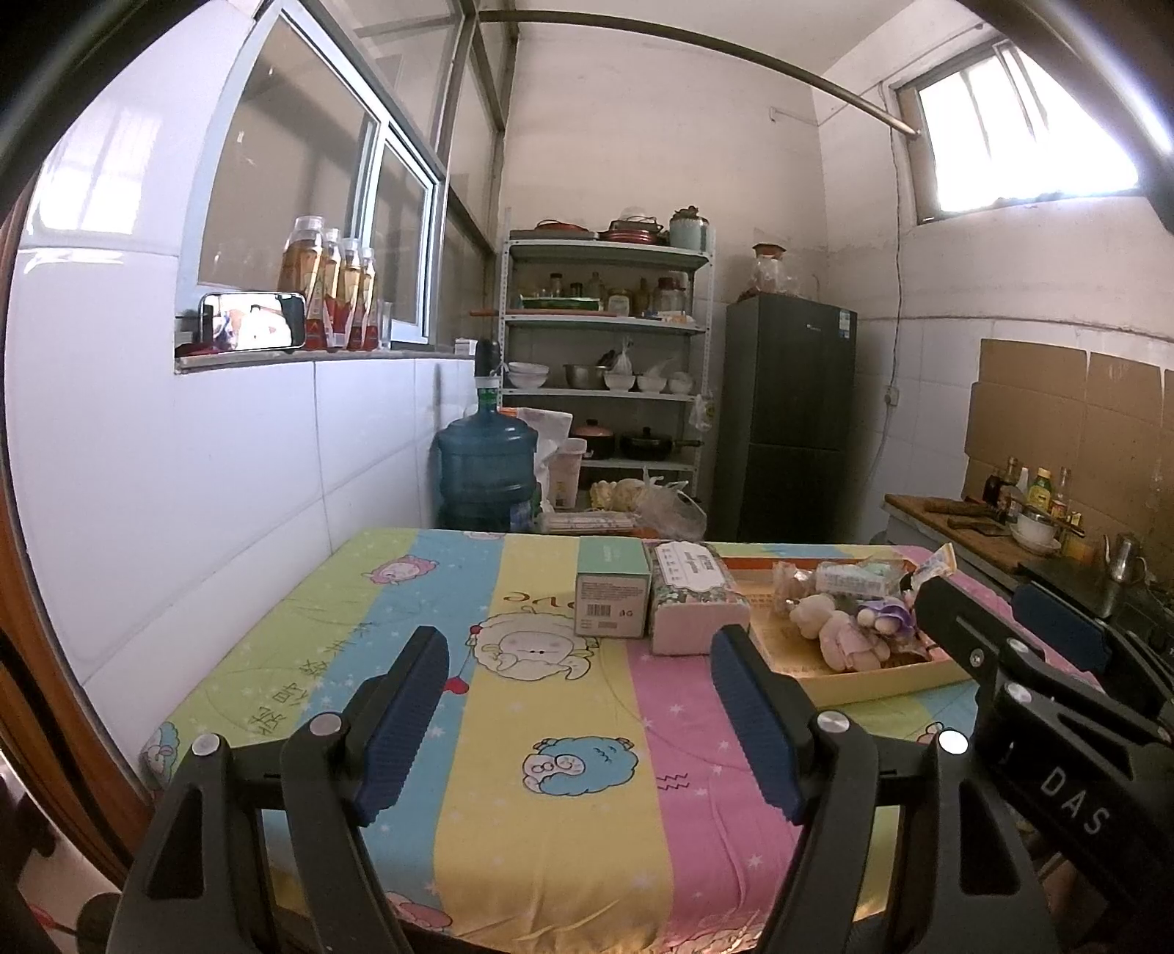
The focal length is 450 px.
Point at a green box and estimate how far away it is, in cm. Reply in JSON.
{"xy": [613, 581], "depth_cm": 38.3}
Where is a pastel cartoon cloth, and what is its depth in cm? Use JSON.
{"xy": [580, 803], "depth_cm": 22.9}
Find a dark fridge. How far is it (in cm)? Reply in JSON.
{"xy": [789, 349], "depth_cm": 181.0}
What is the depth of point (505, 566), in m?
0.539
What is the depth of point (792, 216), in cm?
207.4
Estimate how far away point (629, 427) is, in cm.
234.4
